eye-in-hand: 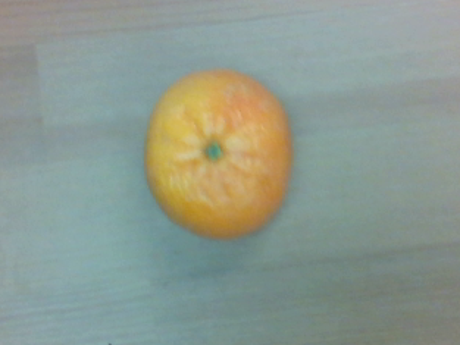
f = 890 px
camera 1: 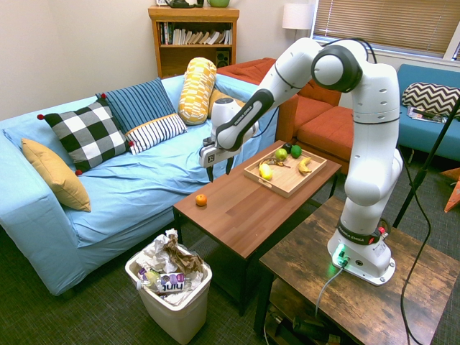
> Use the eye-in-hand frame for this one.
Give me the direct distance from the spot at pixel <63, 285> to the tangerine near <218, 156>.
approx 7.9 cm
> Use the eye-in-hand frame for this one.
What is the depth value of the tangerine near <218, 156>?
Depth: 27.4 cm.
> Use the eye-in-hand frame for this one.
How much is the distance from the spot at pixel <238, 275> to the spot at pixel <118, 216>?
Estimated: 4.7 cm.
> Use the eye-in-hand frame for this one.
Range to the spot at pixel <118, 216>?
The camera is 31.3 cm from the spot at pixel <118, 216>.
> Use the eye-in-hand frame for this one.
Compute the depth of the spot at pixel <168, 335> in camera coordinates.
Maybe 30.7 cm.
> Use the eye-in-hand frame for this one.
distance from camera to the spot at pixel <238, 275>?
Roughly 31.0 cm from the viewpoint.
